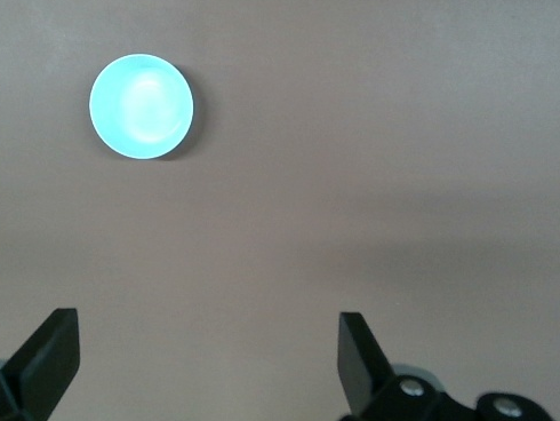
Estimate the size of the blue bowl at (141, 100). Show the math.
Physical size ≈ 12.1 cm
Endpoints: (141, 54), (141, 158)
Size in the image = 158 - 54 = 104 px
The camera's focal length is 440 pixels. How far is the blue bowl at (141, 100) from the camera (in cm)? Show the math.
Distance = focal length × physical size / size in the image = 440 × 12.1 / 104 = 51.2 cm
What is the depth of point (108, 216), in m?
0.57
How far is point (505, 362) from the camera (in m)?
0.58
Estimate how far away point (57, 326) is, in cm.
13.4
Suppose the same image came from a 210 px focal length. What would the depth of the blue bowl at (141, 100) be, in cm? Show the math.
Distance = focal length × physical size / size in the image = 210 × 12.1 / 104 = 24.4 cm
